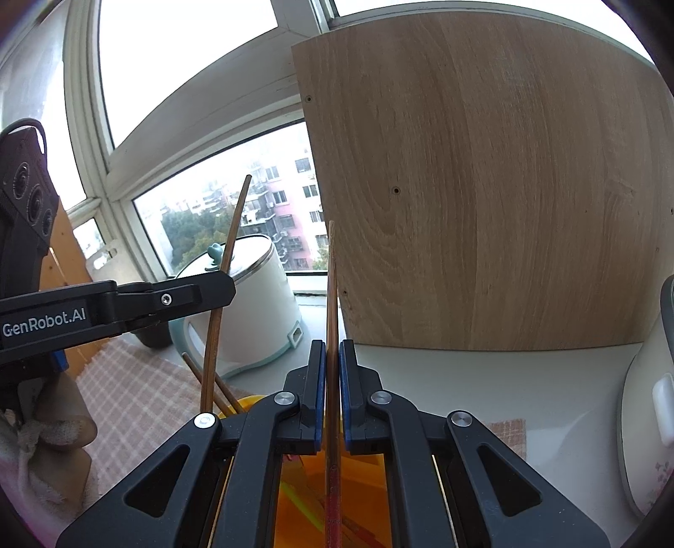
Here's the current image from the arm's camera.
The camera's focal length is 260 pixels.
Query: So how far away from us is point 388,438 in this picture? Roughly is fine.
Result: 6 centimeters
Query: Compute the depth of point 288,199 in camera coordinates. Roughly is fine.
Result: 44 centimeters
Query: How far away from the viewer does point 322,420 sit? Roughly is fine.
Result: 7 centimeters
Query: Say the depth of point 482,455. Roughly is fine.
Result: 5 centimeters
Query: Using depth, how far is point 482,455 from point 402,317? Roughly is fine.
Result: 27 centimeters
